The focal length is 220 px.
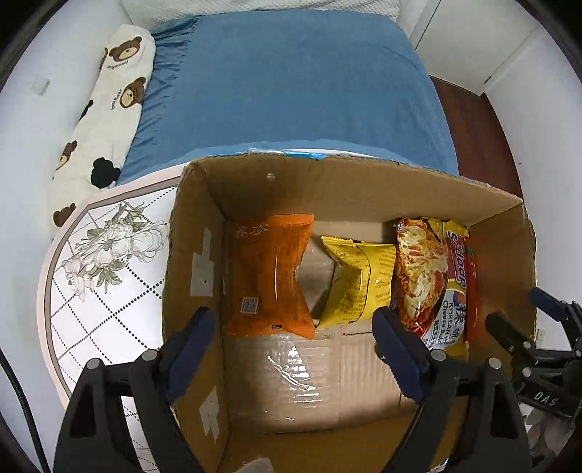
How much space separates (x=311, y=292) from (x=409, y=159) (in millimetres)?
556

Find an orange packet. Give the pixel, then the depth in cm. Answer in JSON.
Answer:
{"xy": [269, 273], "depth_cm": 17.8}

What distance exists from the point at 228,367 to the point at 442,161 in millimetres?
759

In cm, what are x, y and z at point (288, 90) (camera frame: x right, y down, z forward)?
(-1.1, -47.9, 57.6)

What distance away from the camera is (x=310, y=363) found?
7.62 inches

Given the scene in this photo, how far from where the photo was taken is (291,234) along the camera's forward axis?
0.626 feet

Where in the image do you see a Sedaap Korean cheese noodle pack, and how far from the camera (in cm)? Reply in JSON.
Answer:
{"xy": [433, 276], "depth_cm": 18.0}

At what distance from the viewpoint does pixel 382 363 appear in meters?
0.198

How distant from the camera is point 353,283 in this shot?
0.559 feet

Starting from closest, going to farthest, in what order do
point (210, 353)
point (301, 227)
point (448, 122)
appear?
point (210, 353) → point (301, 227) → point (448, 122)

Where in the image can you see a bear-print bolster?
(109, 105)

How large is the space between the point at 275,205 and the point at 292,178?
44 millimetres

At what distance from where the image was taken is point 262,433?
0.172 metres

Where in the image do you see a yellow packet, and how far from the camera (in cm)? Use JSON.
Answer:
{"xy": [353, 283], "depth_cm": 17.0}

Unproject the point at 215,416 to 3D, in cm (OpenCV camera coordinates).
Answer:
(-6.4, 14.4, 13.8)

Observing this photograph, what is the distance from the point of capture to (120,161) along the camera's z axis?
54.9 cm

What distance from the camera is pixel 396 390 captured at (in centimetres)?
19.2

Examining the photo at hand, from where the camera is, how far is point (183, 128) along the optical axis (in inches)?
22.42

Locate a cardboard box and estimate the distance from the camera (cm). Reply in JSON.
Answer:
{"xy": [356, 178], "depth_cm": 13.8}

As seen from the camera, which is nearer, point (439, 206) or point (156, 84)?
point (439, 206)

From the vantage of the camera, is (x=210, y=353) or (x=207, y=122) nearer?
(x=210, y=353)

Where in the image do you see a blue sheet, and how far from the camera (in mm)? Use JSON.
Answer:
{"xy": [291, 83], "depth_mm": 577}

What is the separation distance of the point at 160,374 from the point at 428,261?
8.67 inches
